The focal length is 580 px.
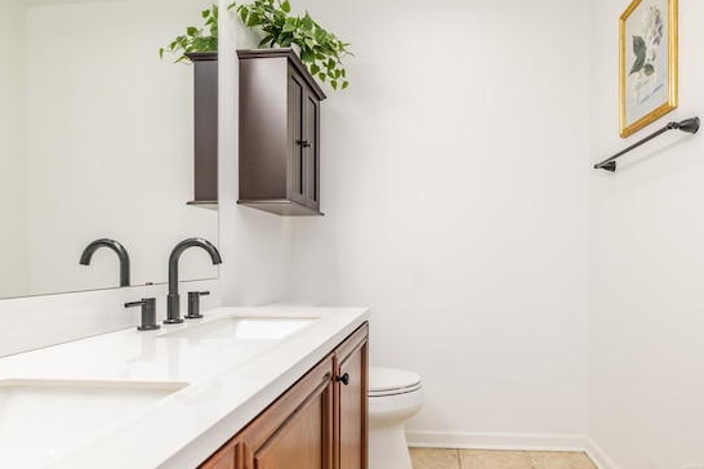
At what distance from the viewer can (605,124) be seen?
2704 millimetres

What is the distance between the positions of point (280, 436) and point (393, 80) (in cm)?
240

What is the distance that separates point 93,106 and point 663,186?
5.86ft

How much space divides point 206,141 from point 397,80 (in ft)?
4.68

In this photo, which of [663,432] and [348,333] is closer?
[348,333]

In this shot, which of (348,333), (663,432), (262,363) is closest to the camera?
(262,363)

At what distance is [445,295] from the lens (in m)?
3.02

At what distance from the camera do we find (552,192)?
9.74 ft

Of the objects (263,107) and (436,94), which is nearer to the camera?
(263,107)

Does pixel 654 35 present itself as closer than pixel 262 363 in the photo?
No

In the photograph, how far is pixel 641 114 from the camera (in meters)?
2.21

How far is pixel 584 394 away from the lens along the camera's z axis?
2.95 metres

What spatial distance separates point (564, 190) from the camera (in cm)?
296

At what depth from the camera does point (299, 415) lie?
1.14 meters

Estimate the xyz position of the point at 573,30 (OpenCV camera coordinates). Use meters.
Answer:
(1.12, -1.04, 2.97)

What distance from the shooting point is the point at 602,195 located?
2.71m

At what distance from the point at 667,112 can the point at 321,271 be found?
1773 millimetres

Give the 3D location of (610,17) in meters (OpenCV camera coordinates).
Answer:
(1.17, -0.99, 2.66)

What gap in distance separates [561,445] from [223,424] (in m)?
2.66

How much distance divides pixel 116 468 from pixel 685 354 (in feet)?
5.88

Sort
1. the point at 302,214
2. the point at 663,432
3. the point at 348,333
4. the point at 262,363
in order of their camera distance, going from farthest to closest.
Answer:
the point at 302,214, the point at 663,432, the point at 348,333, the point at 262,363

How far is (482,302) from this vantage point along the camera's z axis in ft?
9.85

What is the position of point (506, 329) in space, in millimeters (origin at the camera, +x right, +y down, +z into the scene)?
(791, 487, 2992)
